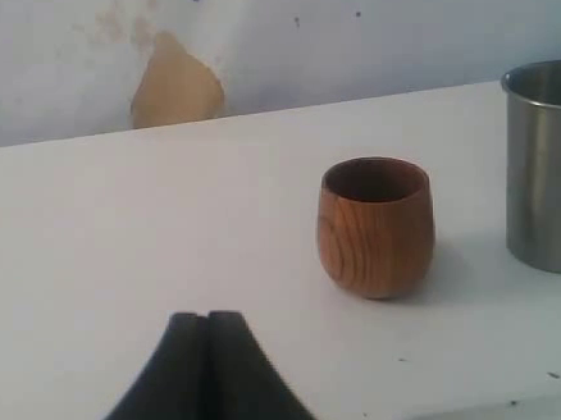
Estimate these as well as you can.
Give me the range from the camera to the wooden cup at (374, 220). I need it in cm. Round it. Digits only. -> 38
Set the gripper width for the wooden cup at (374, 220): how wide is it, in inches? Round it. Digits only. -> 3
